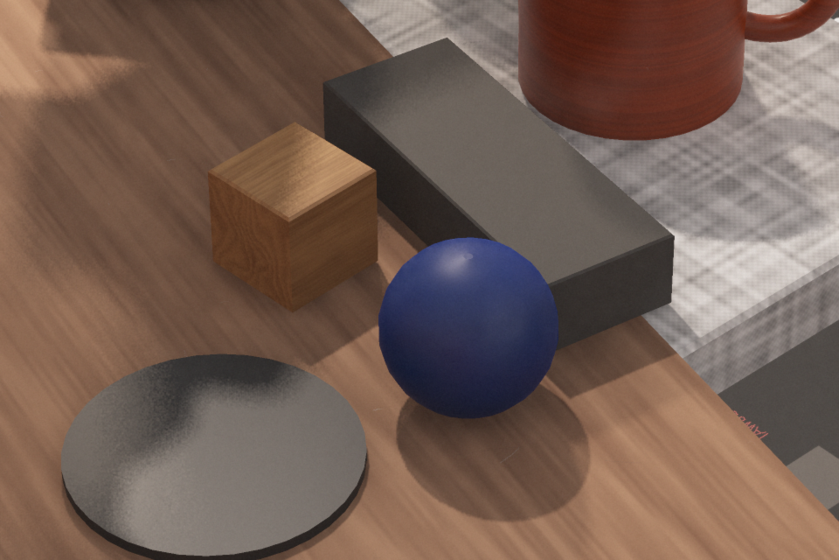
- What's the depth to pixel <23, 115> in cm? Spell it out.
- One hundred seventeen centimetres.
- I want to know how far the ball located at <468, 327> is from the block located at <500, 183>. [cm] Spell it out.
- Ten centimetres.
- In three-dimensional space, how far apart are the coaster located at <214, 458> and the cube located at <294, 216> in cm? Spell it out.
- Nine centimetres.
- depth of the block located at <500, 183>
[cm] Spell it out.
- One hundred nine centimetres.
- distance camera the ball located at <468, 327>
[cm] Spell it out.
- One hundred centimetres.
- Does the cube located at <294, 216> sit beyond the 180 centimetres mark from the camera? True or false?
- False.
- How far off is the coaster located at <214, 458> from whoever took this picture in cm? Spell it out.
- One hundred two centimetres.
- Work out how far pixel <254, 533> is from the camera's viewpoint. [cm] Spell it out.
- One hundred centimetres.
